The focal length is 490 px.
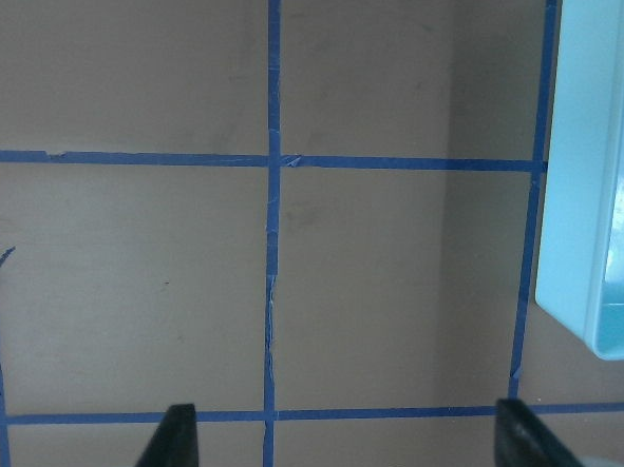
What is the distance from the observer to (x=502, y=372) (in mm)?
484

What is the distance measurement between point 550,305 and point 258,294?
0.263 meters

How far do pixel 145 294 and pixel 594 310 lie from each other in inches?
14.57

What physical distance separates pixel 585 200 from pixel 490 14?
17.6 centimetres

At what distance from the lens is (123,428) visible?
1.514ft

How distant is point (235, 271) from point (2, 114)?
233 mm

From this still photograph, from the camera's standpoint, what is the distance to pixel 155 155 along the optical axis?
1.370 feet

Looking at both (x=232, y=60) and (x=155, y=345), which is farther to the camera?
(x=155, y=345)

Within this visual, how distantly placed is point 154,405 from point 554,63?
0.478 meters

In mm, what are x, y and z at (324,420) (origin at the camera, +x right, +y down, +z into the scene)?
(12, 182, 478)

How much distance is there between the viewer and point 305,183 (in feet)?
1.421

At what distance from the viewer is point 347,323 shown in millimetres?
461

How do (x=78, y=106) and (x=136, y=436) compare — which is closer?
(x=78, y=106)

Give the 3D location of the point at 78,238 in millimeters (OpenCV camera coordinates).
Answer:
(-203, 5, 425)

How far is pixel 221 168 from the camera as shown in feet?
1.393

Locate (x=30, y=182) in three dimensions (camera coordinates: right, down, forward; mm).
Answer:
(-239, -43, 413)

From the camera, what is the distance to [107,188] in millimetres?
419

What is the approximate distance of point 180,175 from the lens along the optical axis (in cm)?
42.3

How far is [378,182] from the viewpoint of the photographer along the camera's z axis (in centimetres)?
43.9

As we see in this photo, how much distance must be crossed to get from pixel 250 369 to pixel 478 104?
12.50 inches

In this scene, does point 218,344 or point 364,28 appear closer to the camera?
point 364,28
